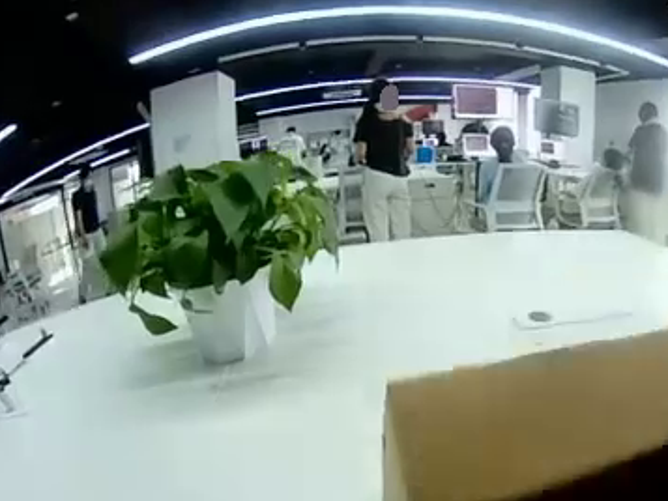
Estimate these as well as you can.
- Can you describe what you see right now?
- A leafy green plant in a white pot stands on a white table beside a tan, box-like object, with people, desks, chairs and monitors in an office behind it.
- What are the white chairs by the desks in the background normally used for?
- They are normally used for sitting on while working at a desk.
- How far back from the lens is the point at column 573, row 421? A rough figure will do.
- 9 cm
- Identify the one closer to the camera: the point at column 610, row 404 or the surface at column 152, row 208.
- the point at column 610, row 404
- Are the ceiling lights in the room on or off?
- Switched on
